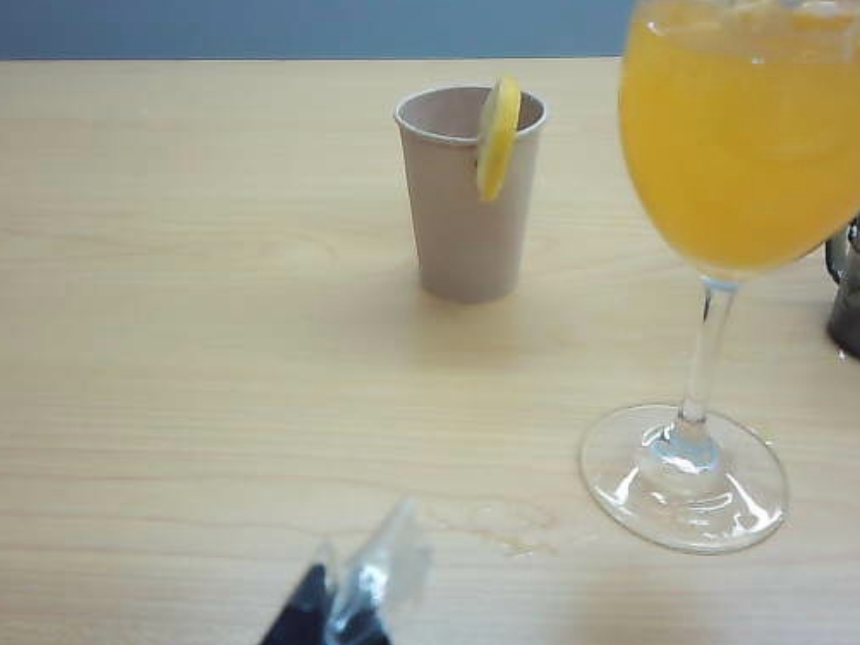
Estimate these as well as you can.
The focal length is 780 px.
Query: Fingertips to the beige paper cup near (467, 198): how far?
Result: 27.3 cm
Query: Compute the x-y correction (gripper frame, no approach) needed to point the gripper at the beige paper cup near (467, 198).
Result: 3.3 cm to the right and 5.8 cm down
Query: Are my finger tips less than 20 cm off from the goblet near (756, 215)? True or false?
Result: True
